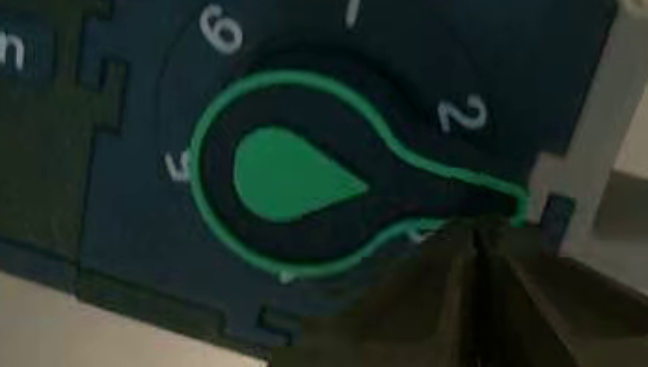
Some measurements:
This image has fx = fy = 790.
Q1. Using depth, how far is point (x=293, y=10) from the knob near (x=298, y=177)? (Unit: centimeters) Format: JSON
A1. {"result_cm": 3}

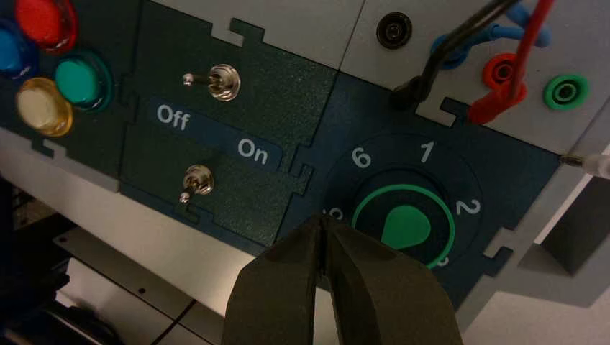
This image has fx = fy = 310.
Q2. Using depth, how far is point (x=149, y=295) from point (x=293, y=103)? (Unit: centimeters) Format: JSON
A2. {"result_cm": 44}

